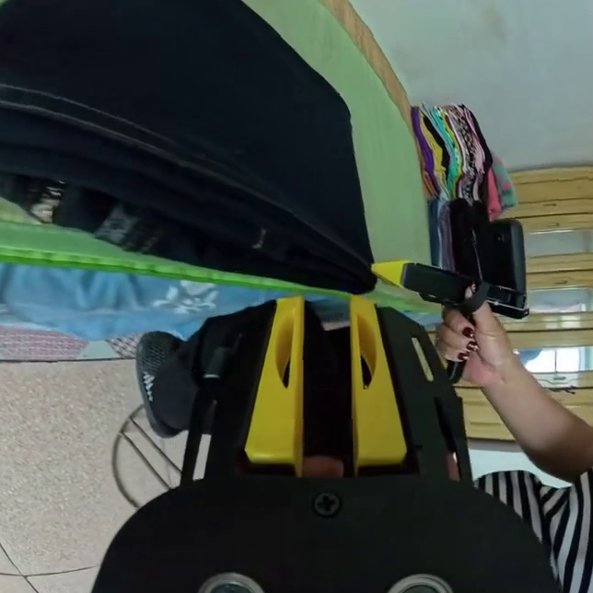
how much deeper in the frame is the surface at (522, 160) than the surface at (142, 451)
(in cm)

70.9

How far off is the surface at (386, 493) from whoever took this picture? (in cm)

4.5

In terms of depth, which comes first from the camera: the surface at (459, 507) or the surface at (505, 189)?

surface at (459, 507)

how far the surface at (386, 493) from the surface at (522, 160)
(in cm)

262.9

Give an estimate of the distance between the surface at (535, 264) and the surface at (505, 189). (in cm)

75.2

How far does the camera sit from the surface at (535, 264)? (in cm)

156.7

